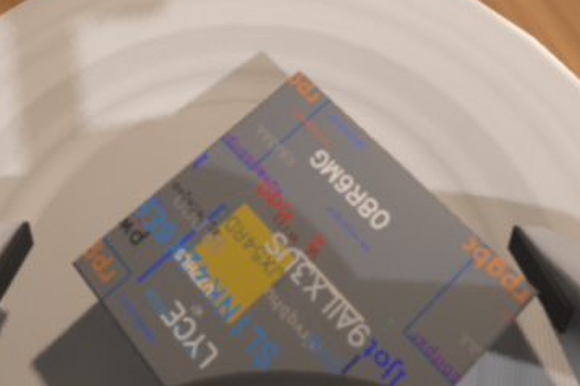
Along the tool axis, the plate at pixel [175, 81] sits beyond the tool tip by 5.0 centimetres.
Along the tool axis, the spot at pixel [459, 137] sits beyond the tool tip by 2.9 centimetres.
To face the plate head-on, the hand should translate 2.8 centimetres left and 1.6 centimetres up.
